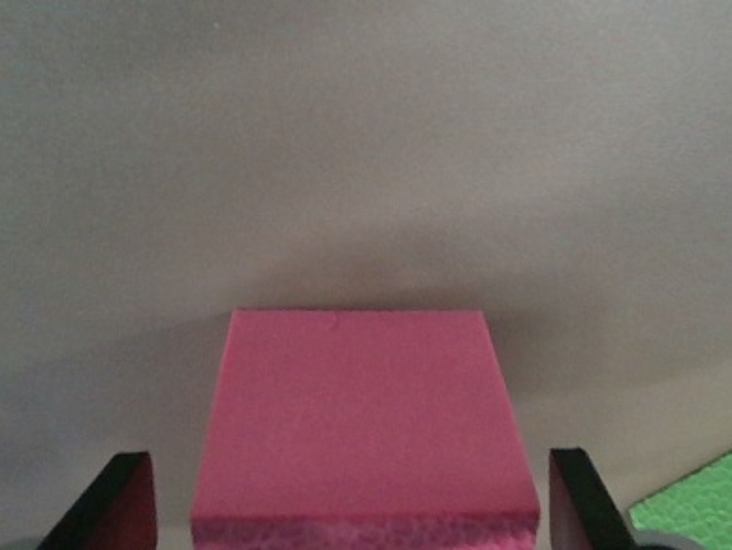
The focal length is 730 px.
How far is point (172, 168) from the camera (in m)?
0.15
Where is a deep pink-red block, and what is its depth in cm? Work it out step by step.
Location: (366, 511)
Opposite edges: (200, 479), (531, 479)
Size in the image = 531 − 200 = 331 px
Physical size ≈ 6.0 cm
Depth = focal length × physical size / size in the image = 730 × 6.0 / 331 = 13.2 cm
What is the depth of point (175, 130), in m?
0.15
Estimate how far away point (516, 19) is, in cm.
14.1
